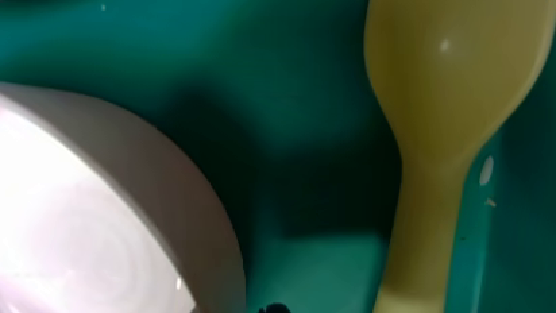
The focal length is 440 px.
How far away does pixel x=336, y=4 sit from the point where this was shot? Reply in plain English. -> I'd say 99 mm.
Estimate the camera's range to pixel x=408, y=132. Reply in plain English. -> It's roughly 93 mm from the lens.
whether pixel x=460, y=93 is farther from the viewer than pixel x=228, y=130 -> No.
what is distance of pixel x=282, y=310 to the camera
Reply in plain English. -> The camera is 88 mm from pixel x=282, y=310.
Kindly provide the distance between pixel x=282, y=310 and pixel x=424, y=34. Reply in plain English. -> approx 61 mm
